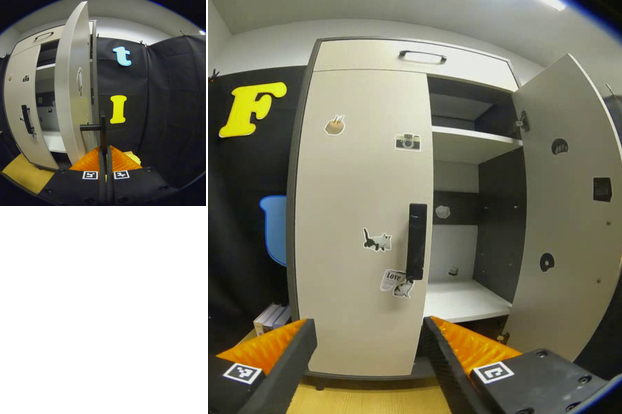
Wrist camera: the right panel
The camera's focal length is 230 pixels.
Operator: is the camera less than 100 cm away from the point at (445, 82)
Robot: yes
Operator: What's the distance to the beige shoe cabinet at (412, 58) from the camera position?
Robot: approx. 42.4 cm
Operator: Which of the point at (208, 305) or the point at (532, 284) is the shorter distance from the camera?
Robot: the point at (532, 284)
Operator: Estimate depth: the black vertical handle at (416, 240).
Robot: approx. 36.3 cm
Operator: What depth does the camera see the point at (371, 166) at?
Robot: approx. 39.0 cm
Operator: Estimate depth: the point at (471, 197).
Robot: approx. 73.9 cm
Operator: Pick the farther one: the point at (531, 145) or the point at (209, 255).
Robot: the point at (209, 255)
